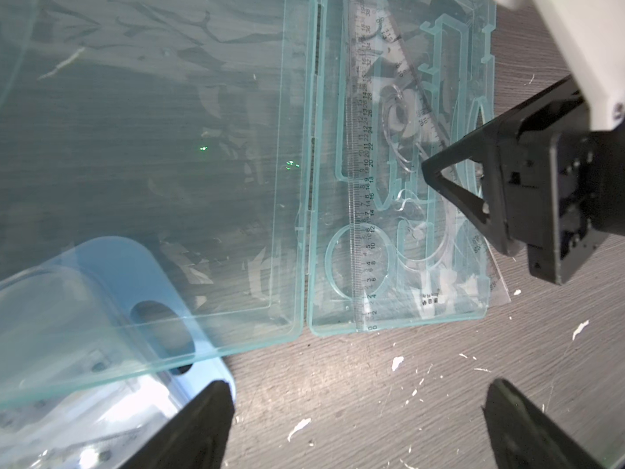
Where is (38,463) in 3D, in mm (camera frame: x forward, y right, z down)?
(141, -114, 90)

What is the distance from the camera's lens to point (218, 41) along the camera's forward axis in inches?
6.69

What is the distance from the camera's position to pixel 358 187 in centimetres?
19.8

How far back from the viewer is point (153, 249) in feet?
0.53

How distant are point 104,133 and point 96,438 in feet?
0.43

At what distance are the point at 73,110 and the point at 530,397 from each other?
15.29 inches

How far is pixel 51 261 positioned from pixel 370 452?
8.26 inches

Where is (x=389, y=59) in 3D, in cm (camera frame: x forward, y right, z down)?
(20.6, 5.6, -11.8)

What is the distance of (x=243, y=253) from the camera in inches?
6.86

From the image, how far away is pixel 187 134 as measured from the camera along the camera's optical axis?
0.17 metres

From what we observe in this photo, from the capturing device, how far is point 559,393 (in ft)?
0.90

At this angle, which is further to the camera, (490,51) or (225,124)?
(490,51)

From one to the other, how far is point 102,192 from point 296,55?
0.13 m

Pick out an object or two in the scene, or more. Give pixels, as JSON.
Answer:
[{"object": "tray", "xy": [483, 114]}, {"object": "long clear straight ruler", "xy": [362, 183]}]

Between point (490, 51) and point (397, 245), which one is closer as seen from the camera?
point (397, 245)

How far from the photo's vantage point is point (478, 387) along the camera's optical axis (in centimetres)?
23.5

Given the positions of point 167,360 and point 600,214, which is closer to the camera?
point 600,214

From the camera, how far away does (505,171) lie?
0.385ft
